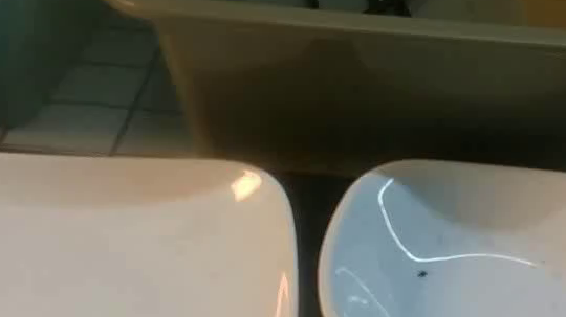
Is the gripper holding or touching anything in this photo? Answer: No gripper is visible in the photo, so nothing can be seen being held or touched by it.
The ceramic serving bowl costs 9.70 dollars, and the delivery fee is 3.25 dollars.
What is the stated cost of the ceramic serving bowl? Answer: 9.70 dollars
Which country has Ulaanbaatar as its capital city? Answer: Ulaanbaatar is the capital city of Mongolia.
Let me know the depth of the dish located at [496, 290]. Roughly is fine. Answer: Approx. 36 cm
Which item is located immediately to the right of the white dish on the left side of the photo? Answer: Another white dish
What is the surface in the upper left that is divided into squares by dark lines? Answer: A tiled floor
